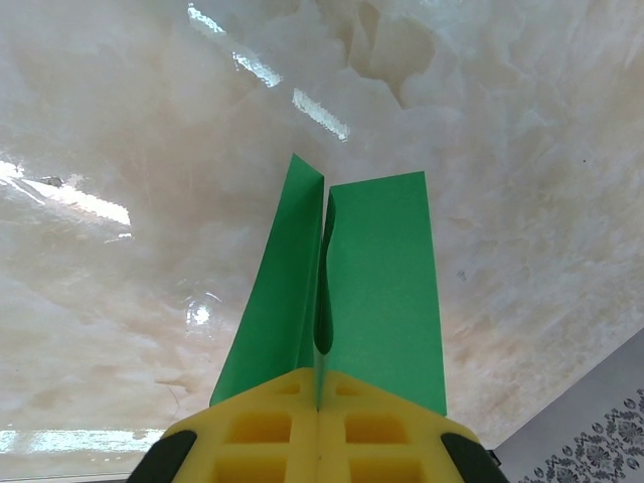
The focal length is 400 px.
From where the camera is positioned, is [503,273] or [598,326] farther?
[598,326]

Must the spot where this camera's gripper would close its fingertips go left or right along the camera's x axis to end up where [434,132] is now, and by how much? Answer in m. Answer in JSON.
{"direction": "right", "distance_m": 0.053}

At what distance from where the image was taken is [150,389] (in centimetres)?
21.0

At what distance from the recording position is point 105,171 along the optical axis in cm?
13.4

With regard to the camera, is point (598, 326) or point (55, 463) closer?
point (55, 463)

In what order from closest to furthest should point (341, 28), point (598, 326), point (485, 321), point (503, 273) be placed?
1. point (341, 28)
2. point (503, 273)
3. point (485, 321)
4. point (598, 326)

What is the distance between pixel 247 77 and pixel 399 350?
0.10 metres

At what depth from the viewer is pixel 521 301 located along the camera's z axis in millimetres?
324

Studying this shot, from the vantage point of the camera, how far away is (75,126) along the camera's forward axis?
0.12 m

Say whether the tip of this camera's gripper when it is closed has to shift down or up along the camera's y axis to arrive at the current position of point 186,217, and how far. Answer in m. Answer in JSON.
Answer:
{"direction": "up", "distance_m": 0.045}

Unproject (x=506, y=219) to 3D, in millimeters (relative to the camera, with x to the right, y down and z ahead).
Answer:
(119, -16, 245)

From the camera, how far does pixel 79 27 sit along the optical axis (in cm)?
10.8

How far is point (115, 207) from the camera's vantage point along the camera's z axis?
0.470 feet

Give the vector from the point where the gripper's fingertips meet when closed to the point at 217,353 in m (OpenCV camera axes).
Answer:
(-0.054, 0.025, 0.120)

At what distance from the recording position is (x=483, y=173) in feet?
0.69

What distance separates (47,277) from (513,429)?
0.64 m

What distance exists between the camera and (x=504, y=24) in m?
0.16

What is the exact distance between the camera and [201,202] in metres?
0.16

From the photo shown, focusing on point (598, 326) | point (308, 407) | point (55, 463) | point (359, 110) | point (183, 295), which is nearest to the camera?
point (308, 407)

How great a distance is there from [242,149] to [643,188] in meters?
0.31

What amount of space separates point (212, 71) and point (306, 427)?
0.366 ft

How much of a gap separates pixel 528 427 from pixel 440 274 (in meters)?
0.58

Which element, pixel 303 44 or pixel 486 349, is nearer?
pixel 303 44

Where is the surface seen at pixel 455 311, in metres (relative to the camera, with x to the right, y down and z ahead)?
(0.103, 0.049, 0.291)

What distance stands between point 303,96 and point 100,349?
5.66 inches

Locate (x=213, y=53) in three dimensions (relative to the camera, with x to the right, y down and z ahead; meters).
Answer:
(-0.032, -0.061, 0.125)

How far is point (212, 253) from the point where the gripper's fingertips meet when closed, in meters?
0.10
